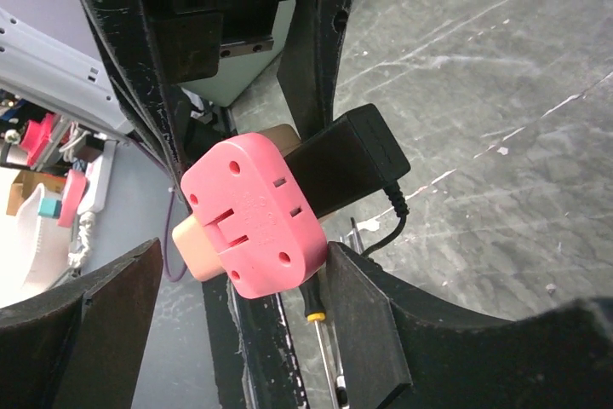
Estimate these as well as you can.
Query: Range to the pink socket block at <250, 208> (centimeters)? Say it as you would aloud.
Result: fifteen centimetres
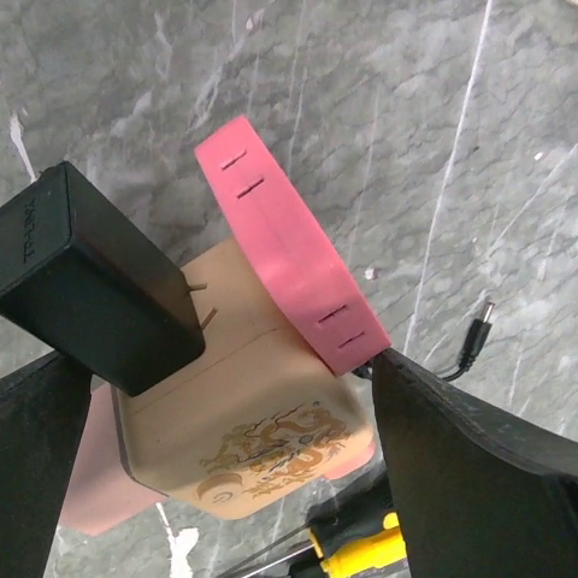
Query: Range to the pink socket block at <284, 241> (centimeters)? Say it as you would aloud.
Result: eleven centimetres
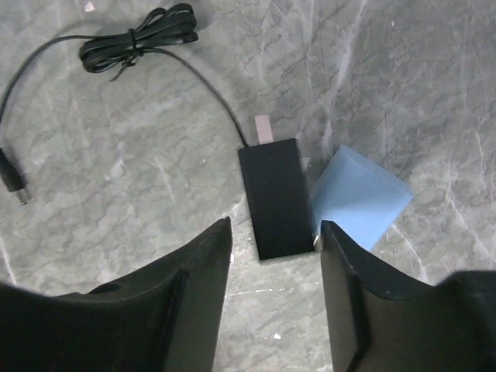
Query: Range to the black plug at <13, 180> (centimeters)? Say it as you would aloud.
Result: twenty centimetres
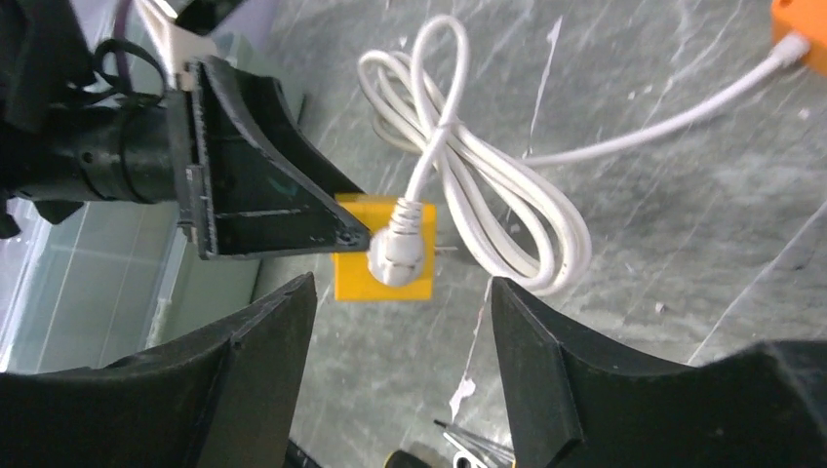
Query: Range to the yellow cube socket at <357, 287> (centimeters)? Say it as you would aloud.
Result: twenty-five centimetres
